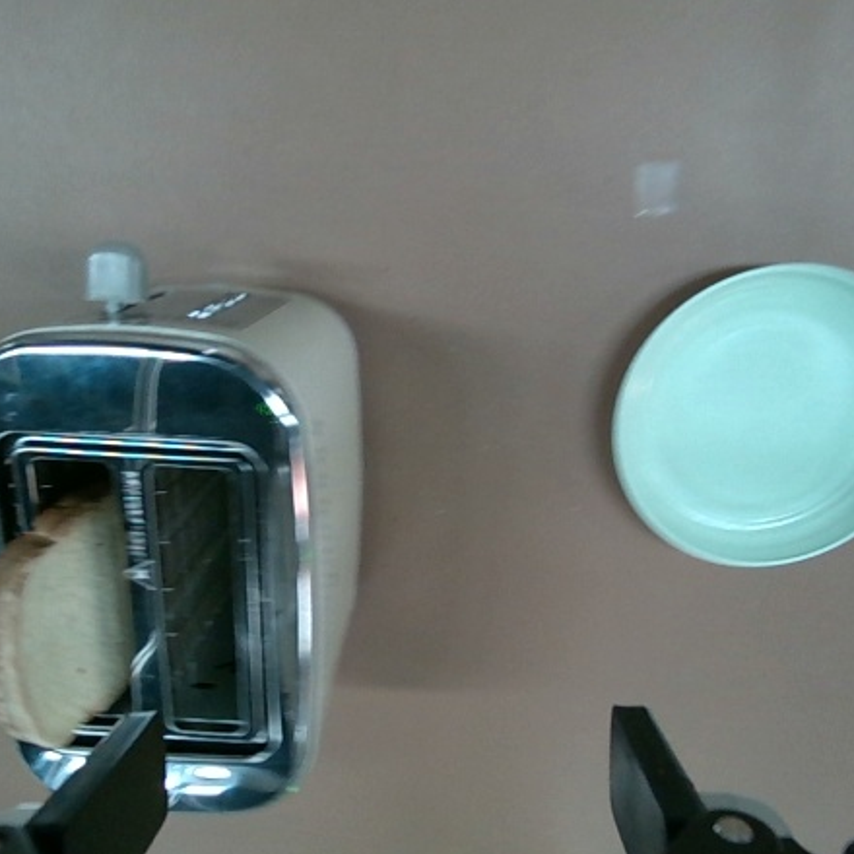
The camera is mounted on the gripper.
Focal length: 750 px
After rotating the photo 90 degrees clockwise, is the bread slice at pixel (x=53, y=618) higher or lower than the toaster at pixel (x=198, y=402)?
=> higher
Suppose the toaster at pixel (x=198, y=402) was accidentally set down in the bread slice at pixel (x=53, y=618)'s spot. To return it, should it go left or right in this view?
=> right
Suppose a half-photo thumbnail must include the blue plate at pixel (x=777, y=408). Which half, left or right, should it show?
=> right
